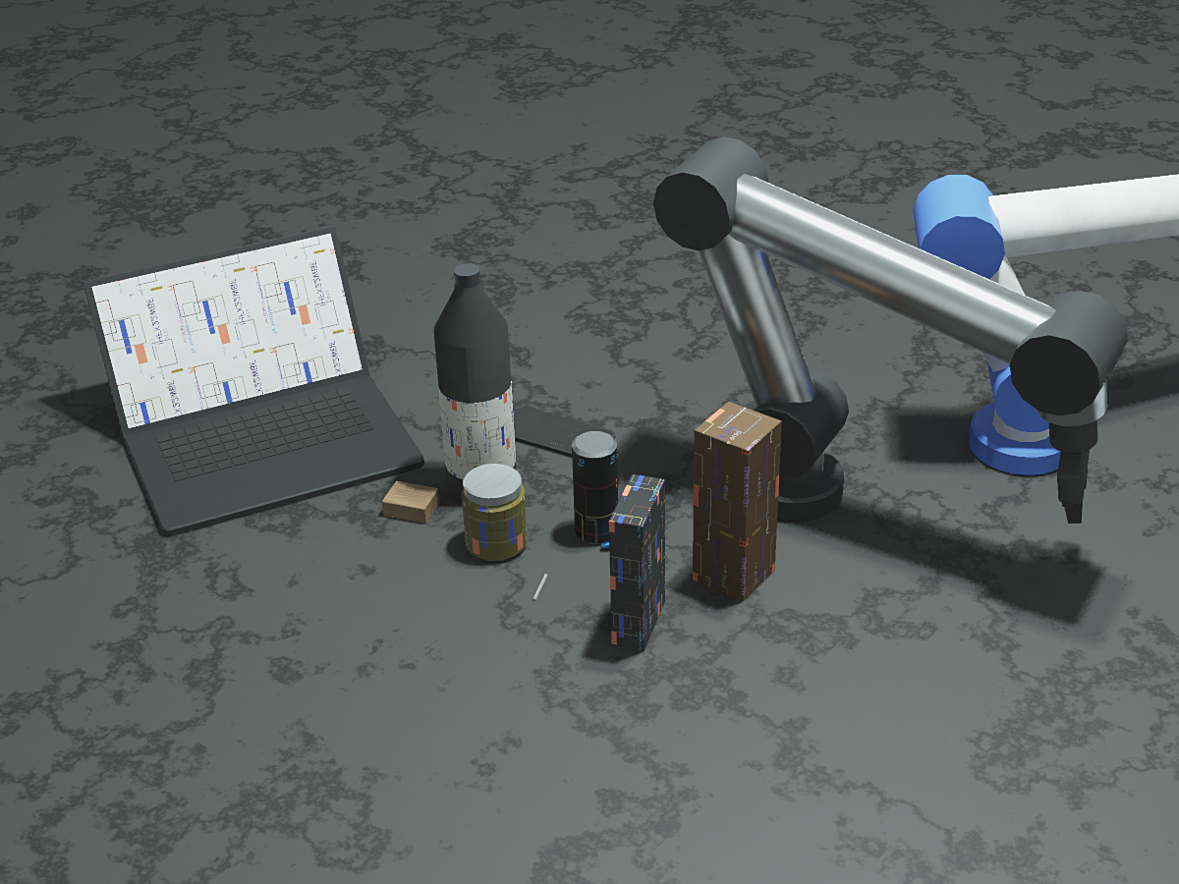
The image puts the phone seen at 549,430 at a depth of eight feet.
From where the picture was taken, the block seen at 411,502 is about seven feet away.
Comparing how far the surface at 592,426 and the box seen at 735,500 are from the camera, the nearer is the box seen at 735,500.
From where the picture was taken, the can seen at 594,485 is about seven feet away.
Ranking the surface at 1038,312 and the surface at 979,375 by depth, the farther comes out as the surface at 979,375.
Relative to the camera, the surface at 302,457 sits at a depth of seven feet.
